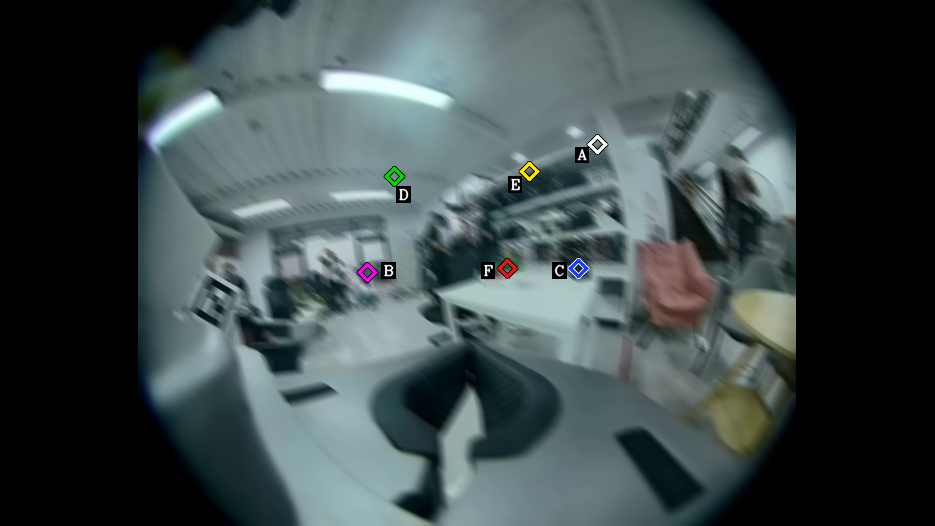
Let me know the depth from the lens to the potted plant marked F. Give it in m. 0.83 meters
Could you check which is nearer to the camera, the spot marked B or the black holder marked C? The black holder marked C
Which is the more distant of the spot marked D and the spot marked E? The spot marked D
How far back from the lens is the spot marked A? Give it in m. 1.04 meters
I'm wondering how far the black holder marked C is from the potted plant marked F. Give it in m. 0.39 meters
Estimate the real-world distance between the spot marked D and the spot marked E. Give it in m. 2.92 meters
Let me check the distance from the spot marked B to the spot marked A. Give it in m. 5.91 meters
